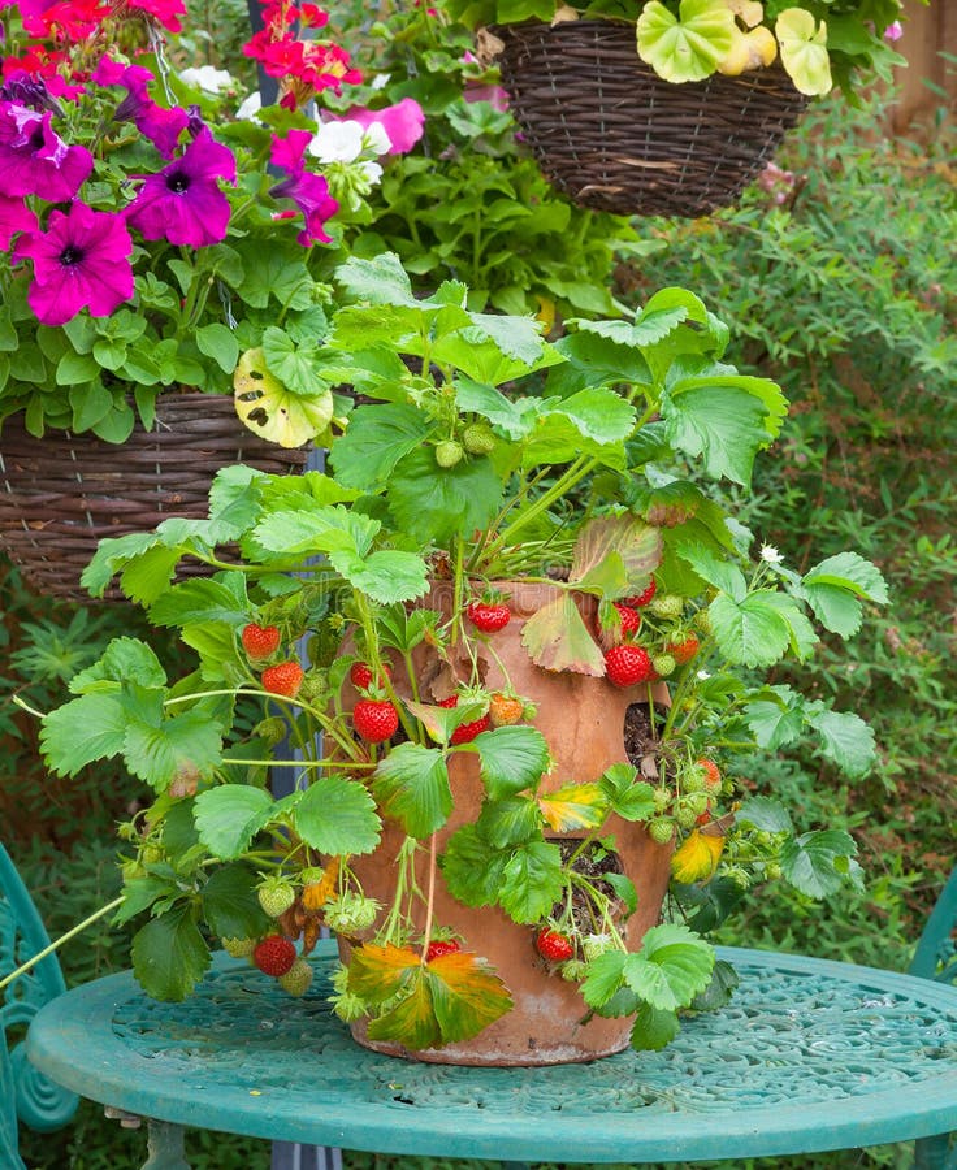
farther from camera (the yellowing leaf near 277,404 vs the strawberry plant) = yellowing leaf
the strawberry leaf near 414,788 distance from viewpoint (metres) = 1.5
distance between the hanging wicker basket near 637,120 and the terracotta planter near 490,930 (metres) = 0.8
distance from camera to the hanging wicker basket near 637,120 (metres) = 2.1
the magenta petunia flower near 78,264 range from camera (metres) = 1.7
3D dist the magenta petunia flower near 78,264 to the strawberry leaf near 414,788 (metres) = 0.5
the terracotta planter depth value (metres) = 1.5
